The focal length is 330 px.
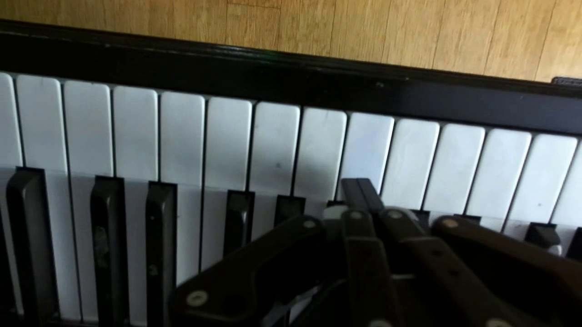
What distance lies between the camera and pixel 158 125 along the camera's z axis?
0.555 ft

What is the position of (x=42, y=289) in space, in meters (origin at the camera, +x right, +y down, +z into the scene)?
(-0.143, 0.071, 0.191)

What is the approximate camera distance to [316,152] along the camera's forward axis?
0.562ft

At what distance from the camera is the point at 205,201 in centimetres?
18.0

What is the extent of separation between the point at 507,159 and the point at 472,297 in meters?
0.120

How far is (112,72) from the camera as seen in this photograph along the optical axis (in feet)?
0.588

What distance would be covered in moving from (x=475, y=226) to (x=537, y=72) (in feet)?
3.156

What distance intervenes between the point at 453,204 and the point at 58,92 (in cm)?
20.9

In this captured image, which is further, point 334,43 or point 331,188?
point 334,43

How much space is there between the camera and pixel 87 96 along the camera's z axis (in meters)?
0.165

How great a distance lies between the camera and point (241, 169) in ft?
0.573

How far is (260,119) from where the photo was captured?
0.548 ft

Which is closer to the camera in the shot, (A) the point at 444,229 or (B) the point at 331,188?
(A) the point at 444,229

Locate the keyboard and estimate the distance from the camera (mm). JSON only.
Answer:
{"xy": [273, 145], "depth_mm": 171}

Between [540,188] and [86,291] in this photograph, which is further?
[86,291]

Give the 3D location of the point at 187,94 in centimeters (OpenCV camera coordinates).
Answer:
(-5.2, -3.5, 16.4)

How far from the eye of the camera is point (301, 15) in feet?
2.745

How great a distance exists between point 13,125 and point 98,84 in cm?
5.1
